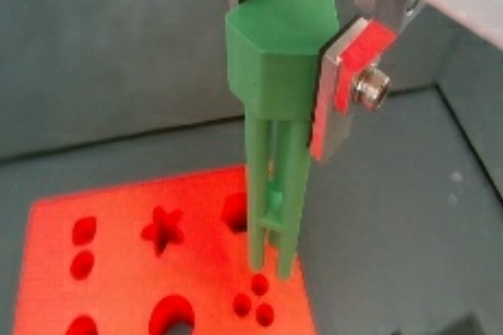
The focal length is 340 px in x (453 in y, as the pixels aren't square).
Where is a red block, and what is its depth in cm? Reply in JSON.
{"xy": [108, 276], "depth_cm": 28.2}
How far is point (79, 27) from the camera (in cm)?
37.4
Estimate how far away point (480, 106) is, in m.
0.472
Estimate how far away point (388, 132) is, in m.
0.456
